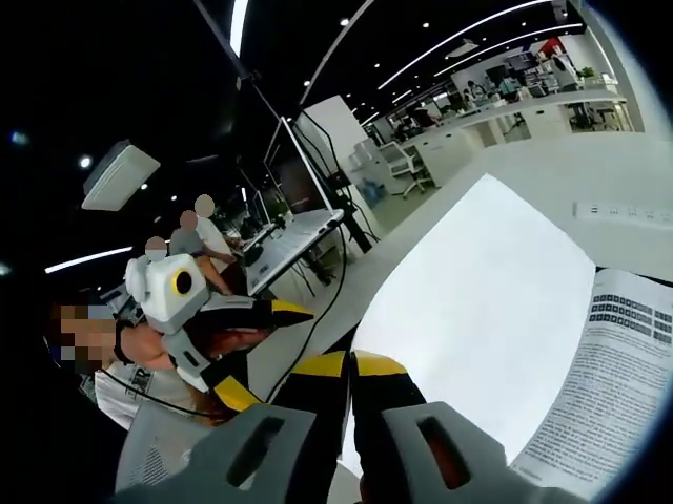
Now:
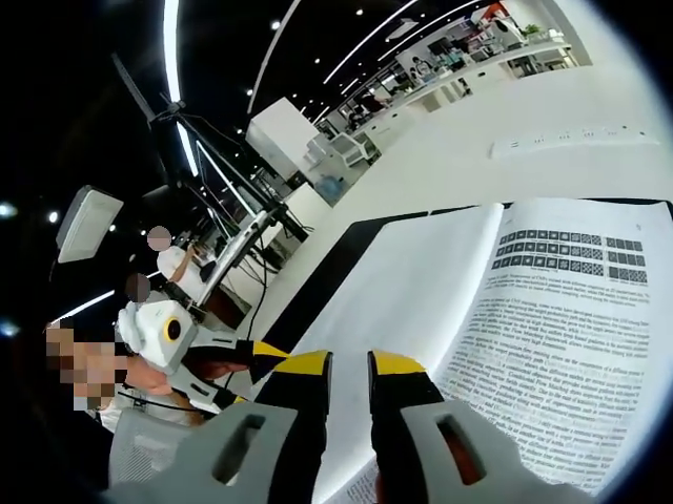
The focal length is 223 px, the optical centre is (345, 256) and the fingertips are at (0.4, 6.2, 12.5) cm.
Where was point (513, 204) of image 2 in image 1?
[602, 268]
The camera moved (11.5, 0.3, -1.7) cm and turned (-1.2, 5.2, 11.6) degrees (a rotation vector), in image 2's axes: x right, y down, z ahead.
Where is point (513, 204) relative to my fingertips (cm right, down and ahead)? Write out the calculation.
Same point in image 1: (602, 268)
Lens distortion: too large to triangulate
Depth ≈ 15.3 cm
Right of the camera ≈ 15.1 cm
Down from the camera ≈ -4.7 cm
From the fingertips = (right, down, depth) - fingertips = (15.1, -4.7, 15.3) - (0.4, 6.2, 12.5) = (14.7, -10.9, 2.8) cm
Would the fingertips close on that exact spot? no
